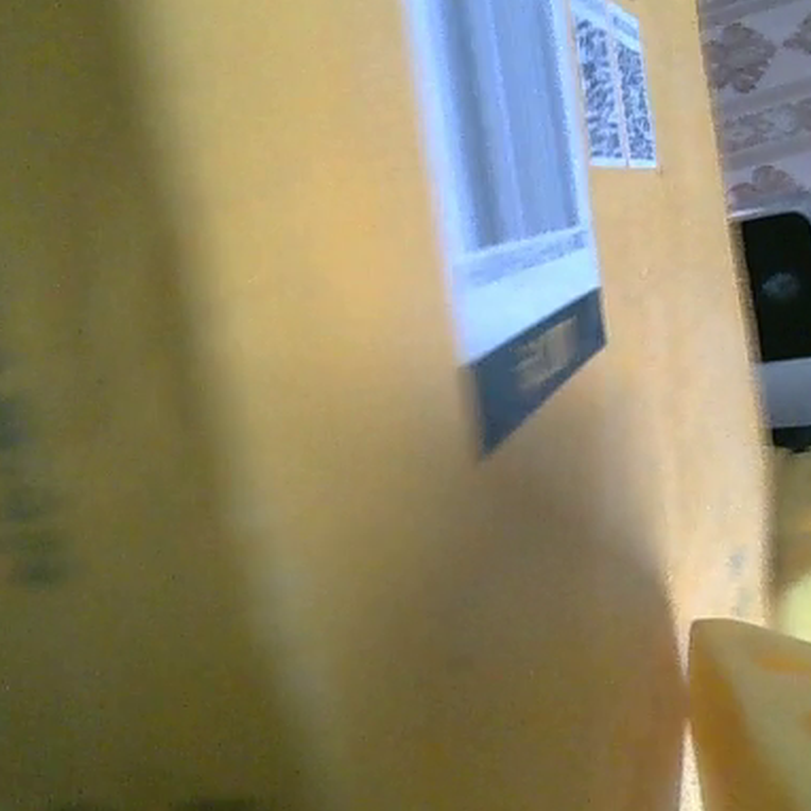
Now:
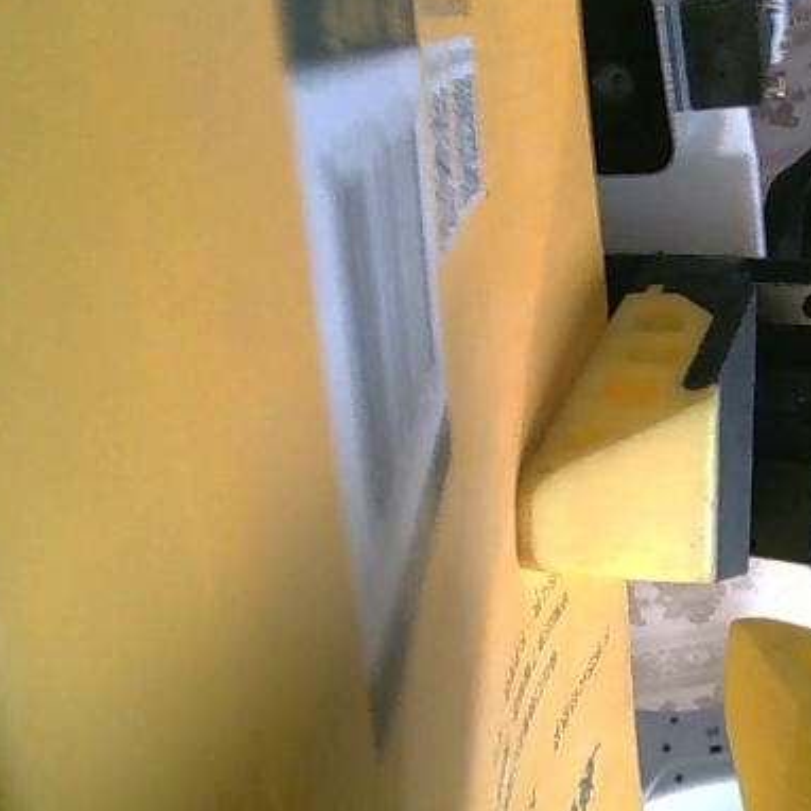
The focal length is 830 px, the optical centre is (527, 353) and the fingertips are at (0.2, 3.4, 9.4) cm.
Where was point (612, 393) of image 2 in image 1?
[809, 525]
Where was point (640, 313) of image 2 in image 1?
[809, 467]
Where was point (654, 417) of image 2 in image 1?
out of view
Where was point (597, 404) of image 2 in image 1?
[802, 532]
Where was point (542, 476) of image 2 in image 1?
[785, 586]
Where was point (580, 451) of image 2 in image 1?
[802, 566]
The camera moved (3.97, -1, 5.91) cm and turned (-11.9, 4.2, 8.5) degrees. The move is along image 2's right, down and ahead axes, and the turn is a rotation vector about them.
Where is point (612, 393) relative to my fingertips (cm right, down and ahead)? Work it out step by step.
In image 1: (809, 525)
Lens distortion: small
With the camera's turn undone = (809, 525) rotated by (11.9, -4.2, -8.5) degrees = (748, 312)
Disparity in x = 748 - 612 = 136 px
Pixels from centre = 748 - 527 = 221 px
Depth = (focal length * move right - pixels from centre * move ahead) / disparity = (830 * 3.97 - 221 * 5.91) / 136 = (3295.1 - 1306.11) / 136 = 1988.99 / 136 = 14.6 cm
Right of the camera = (x - centre x) * depth / focal length = (612 - 527) * 14.6 / 830 = 1.5 cm
Down from the camera = (y - centre y) * depth / focal length = (393 - 353) * 14.6 / 830 = 0.7 cm
From the fingertips = (right, down, depth) - fingertips = (1.5, 0.7, 14.6) - (0.2, 3.4, 9.4) = (1.3, -2.7, 5.2) cm
Would the fingertips close on that exact spot? no
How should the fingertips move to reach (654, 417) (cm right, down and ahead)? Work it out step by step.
In image 1: out of view, so can't triangulate
Depth ~ 12.7 cm
Right of the camera = (x - centre x) * depth / focal length = (654 - 527) * 12.7 / 830 = 1.9 cm
Down from the camera = (y - centre y) * depth / focal length = (417 - 353) * 12.7 / 830 = 1.0 cm
From the fingertips = (right, down, depth) - fingertips = (1.9, 1.0, 12.7) - (0.2, 3.4, 9.4) = (1.7, -2.4, 3.3) cm
Would the fingertips close on that exact spot? no
